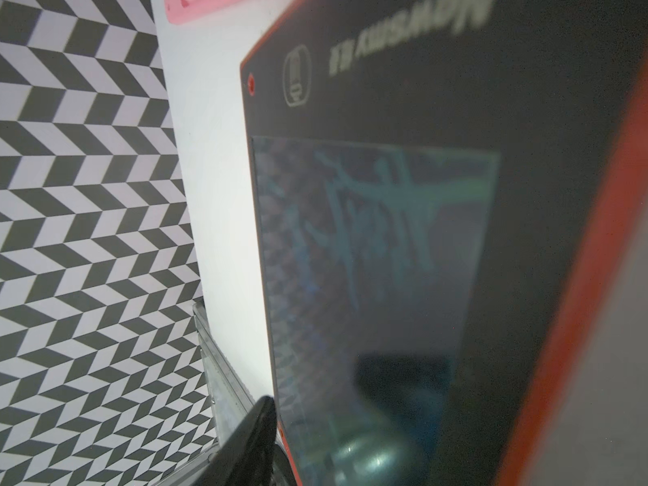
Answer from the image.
Which has the lower depth value, pixel (x=113, y=56) or pixel (x=24, y=431)?
pixel (x=113, y=56)
Which has the lower depth value, pixel (x=173, y=180) or pixel (x=301, y=373)?
pixel (x=301, y=373)
Which has the lower depth value, pixel (x=143, y=439) or pixel (x=69, y=449)?
pixel (x=69, y=449)
Tell me the distance between the camera and pixel (x=57, y=461). (Unit: metres)
0.401 metres
In three-dimensional space, how far apart are pixel (x=143, y=439) and pixel (x=113, y=56) (metres)?
0.559 metres
